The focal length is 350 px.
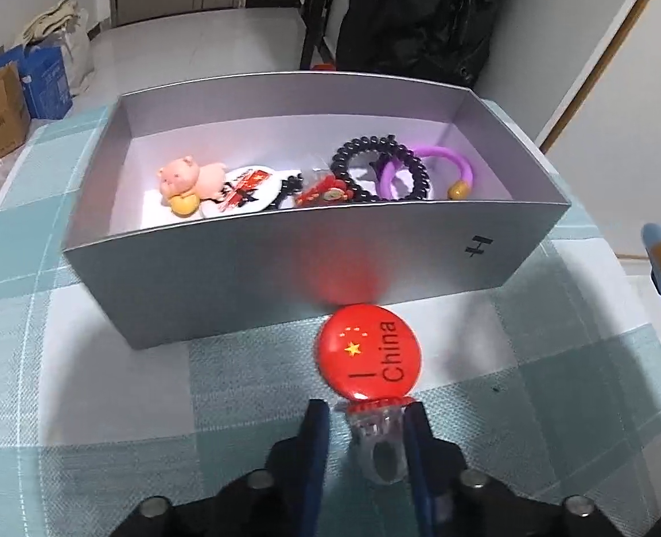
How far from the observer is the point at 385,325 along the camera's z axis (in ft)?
0.457

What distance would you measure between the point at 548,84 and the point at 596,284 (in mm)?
291

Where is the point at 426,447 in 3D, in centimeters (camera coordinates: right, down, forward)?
(2.5, 4.7, 8.3)

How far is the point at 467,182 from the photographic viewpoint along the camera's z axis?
0.567ft

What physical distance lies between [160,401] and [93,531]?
2.37 inches

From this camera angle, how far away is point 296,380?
128 mm

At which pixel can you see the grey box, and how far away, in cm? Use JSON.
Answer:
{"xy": [308, 280], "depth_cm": 12.1}

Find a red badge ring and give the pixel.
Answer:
[368, 355]

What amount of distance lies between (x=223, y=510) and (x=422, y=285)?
11.5 cm

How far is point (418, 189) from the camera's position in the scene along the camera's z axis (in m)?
0.178

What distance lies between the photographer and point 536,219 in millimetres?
125

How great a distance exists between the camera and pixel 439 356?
14.1cm

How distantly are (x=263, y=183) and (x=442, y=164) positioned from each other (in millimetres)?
109

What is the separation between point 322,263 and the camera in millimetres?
115

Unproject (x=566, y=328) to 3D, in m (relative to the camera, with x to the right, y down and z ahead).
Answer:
(0.128, 0.028, 0.160)

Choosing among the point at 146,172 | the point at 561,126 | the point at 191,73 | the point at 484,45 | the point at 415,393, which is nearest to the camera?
the point at 415,393

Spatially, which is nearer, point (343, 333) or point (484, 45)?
point (343, 333)

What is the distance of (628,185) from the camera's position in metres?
0.460

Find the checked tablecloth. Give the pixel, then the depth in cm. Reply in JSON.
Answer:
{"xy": [107, 395], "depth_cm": 11.2}

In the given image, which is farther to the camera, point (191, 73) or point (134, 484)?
point (191, 73)
